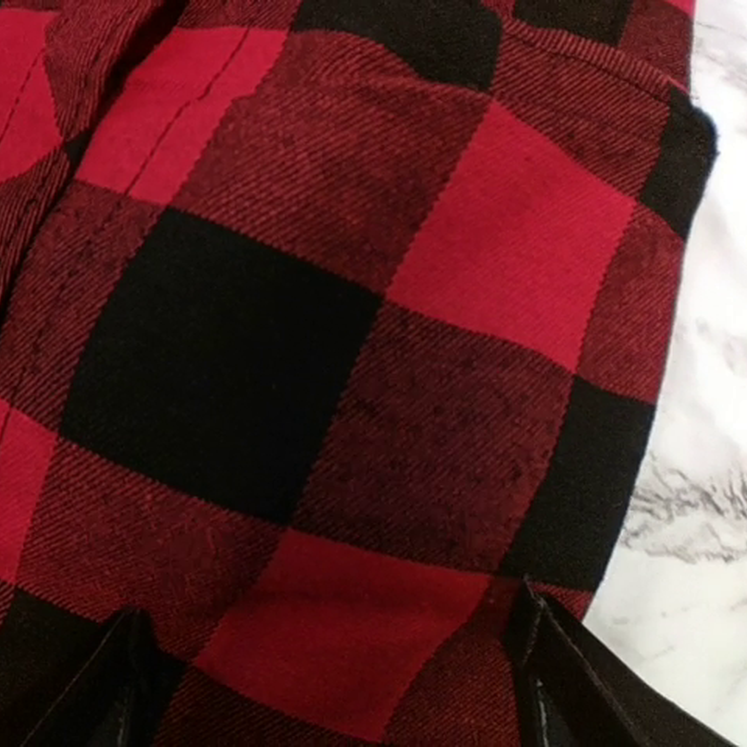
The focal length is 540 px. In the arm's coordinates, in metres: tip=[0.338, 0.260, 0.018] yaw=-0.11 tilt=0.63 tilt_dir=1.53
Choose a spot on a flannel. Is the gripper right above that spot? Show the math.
Flannel: pixel (308, 276)
Going straight down, the gripper lands at: (328, 636)
Gap right in the image ≈ -0.003 m
Gap up in the image ≈ 0.070 m
Image right, in the arm's axes = (cos(yaw), sin(yaw)) = (cos(-0.11), sin(-0.11)) = (0.994, -0.110)
Image up, in the arm's axes = (-sin(yaw), cos(yaw)) = (0.110, 0.994)
Move = gap right × image right + gap up × image up = -0.003 × (0.994, -0.110) + 0.070 × (0.110, 0.994) = (0.005, 0.070) m
Target = tip + move = (0.338, 0.260) + (0.005, 0.070) = (0.343, 0.330) m
Length of the move = √(0.005² + 0.070²) = 0.070 m
Lined up (within 0.02 m)? 0.070 ≥ 0.02, so no
